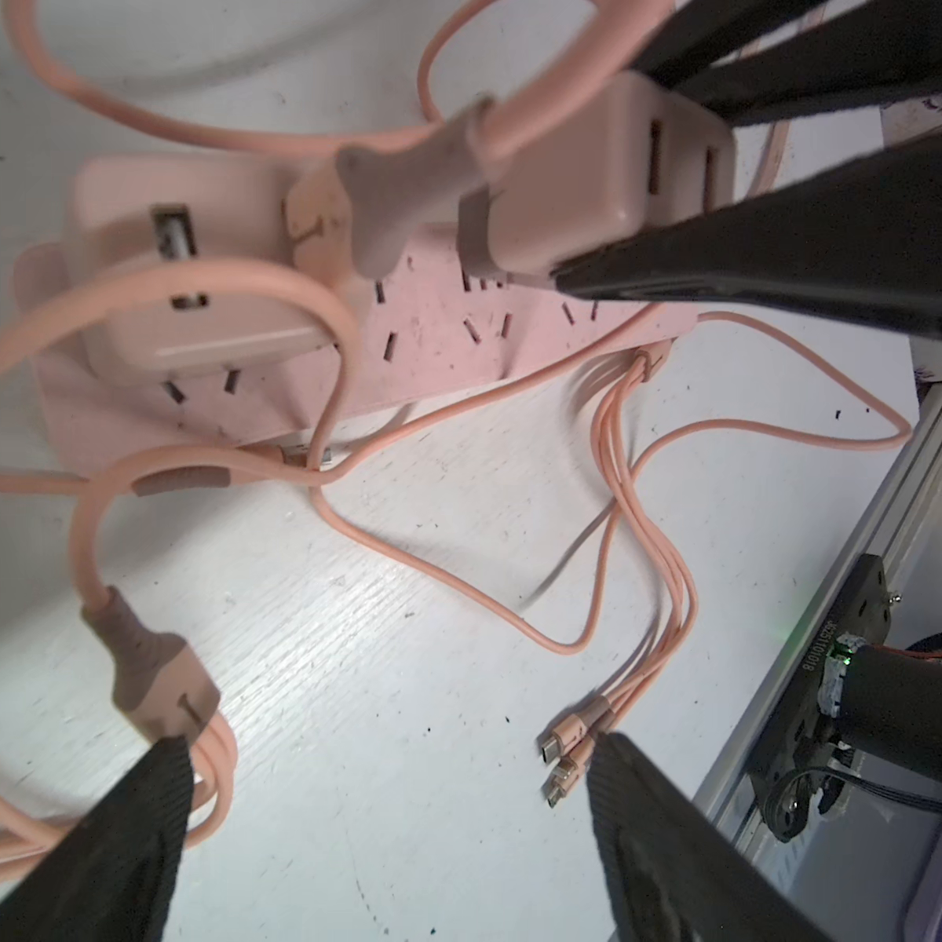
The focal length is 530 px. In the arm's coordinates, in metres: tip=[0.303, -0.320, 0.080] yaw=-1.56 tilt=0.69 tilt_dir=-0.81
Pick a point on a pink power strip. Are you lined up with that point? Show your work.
Pink power strip: at (452, 331)
Going straight down, the gripper lands at: (271, 645)
Gap right in the image ≈ 0.044 m
Gap up in the image ≈ 0.085 m
Image right, in the arm's axes = (cos(yaw), sin(yaw)) = (cos(-1.56), sin(-1.56)) = (0.011, -1.000)
Image up, in the arm's axes = (-sin(yaw), cos(yaw)) = (1.000, 0.011)
Move = gap right × image right + gap up × image up = 0.044 × (0.011, -1.000) + 0.085 × (1.000, 0.011) = (0.085, -0.043) m
New position = tip + move = (0.303, -0.320) + (0.085, -0.043) = (0.388, -0.363) m
Length of the move = √(0.085² + (-0.043)²) = 0.095 m
Lined up (within 0.02 m)? 0.095 ≥ 0.02, so no
